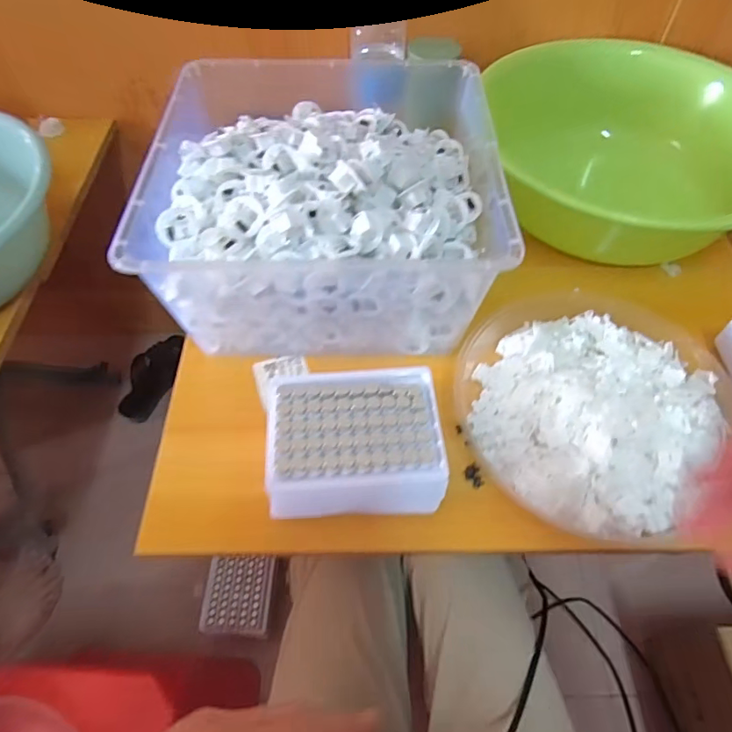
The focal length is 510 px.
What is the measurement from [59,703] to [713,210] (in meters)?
0.880

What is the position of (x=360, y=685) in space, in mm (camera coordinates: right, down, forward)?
(-5, 263, 419)

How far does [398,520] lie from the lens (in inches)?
17.00

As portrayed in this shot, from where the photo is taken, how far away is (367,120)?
1.702 ft

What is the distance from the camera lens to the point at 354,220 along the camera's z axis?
1.303ft

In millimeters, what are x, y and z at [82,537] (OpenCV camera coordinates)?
(-492, 298, 884)

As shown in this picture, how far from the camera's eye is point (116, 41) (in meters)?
0.690

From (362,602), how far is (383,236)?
1.013 ft

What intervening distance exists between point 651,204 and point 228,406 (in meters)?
0.556

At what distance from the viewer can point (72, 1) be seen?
2.143 feet

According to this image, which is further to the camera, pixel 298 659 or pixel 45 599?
pixel 45 599

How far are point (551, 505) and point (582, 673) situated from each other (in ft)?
1.806

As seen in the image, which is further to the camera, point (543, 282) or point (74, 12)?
point (74, 12)

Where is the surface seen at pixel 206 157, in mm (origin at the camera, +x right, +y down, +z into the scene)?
(-145, -190, 465)

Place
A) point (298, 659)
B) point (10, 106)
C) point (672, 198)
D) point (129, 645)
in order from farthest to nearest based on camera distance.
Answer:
point (129, 645) > point (10, 106) > point (672, 198) > point (298, 659)

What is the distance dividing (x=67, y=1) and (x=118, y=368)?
28.54 inches

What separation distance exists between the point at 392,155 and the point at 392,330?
0.149m

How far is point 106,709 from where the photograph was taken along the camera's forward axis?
0.520m

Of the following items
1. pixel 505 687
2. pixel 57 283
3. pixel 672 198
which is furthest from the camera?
pixel 57 283

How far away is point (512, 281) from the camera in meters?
0.535

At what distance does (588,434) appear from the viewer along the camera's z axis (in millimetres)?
404

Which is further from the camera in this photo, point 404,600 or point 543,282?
point 543,282

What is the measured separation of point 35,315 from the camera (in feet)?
3.222
